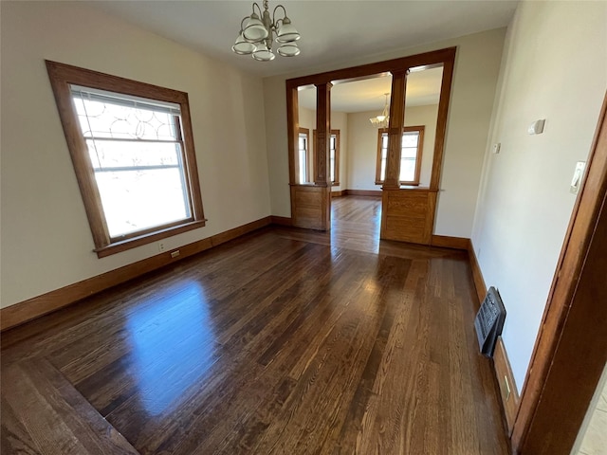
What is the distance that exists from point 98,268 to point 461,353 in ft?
10.9

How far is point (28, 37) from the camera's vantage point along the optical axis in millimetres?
1947

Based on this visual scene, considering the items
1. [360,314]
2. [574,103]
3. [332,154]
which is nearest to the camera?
[574,103]

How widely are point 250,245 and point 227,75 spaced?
2551 mm

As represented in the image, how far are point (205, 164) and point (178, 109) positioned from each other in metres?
0.73

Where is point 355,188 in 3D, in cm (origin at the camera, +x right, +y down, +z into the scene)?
(171, -130, 823)

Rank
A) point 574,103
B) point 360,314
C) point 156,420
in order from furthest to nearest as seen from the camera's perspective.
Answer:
point 360,314, point 156,420, point 574,103

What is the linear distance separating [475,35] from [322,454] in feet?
13.4

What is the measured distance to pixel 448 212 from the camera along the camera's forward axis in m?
3.44

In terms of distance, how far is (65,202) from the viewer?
2.26 metres

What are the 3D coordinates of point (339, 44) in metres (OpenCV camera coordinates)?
(0.43, -2.24, 3.03)

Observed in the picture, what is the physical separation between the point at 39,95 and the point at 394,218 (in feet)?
13.3

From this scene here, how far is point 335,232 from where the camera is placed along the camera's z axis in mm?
4395

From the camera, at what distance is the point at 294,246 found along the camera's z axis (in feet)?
12.2

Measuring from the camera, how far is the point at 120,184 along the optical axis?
8.84 ft

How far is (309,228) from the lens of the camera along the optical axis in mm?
4574

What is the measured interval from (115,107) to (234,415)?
3.01 metres

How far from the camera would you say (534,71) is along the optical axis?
1607 millimetres

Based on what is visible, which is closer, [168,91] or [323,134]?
[168,91]

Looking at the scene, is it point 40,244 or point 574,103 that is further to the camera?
point 40,244

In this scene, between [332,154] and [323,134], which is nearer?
[323,134]

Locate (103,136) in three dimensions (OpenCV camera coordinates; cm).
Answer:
(-200, -91, 248)

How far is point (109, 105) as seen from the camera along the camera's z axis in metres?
2.52
